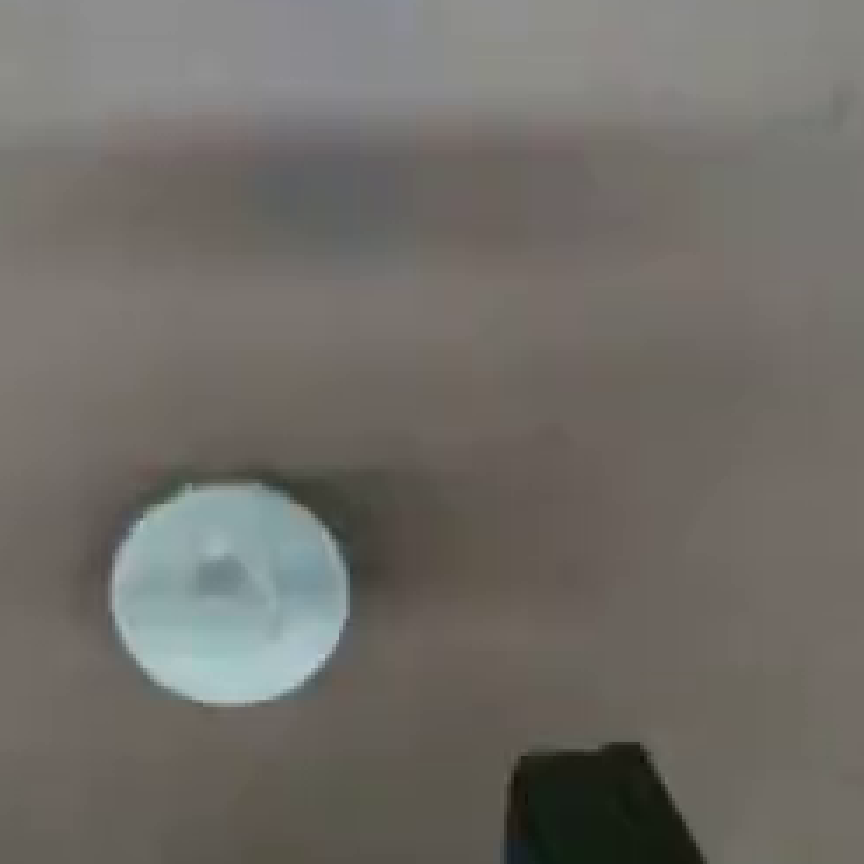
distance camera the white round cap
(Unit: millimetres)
I'd estimate 344 mm.

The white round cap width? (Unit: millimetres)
Maybe 59 mm.

